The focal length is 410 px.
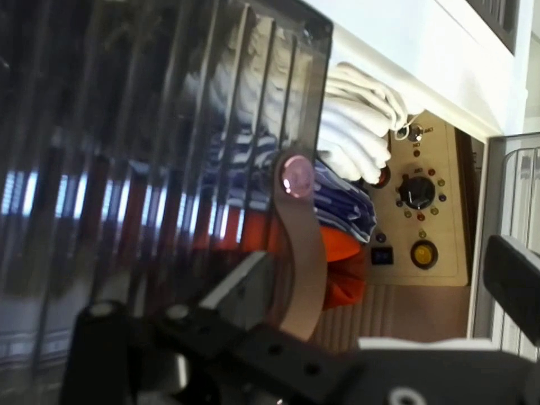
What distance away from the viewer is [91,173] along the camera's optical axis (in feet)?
0.399

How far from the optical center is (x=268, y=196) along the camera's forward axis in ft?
0.507

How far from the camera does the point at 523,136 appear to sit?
0.278 metres

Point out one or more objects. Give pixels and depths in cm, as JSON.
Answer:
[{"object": "brown strap handle", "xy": [306, 270], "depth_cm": 15.5}]

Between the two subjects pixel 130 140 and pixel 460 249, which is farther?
pixel 460 249

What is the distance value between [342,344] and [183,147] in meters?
0.337

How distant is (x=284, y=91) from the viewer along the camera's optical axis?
0.533 feet

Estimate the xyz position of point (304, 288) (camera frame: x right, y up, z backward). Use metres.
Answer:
(0.013, -0.032, -0.153)

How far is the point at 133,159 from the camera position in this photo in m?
0.129

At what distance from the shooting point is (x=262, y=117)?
0.157 metres

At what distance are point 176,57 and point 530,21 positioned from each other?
281mm

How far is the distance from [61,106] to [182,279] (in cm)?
6.3

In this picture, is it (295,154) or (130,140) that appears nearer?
(130,140)

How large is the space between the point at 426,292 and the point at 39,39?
0.325 metres

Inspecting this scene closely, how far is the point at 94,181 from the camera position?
122 mm

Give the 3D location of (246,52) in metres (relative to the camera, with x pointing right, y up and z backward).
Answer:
(-0.009, 0.056, -0.154)

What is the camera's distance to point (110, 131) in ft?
0.409

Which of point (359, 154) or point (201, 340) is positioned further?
point (359, 154)
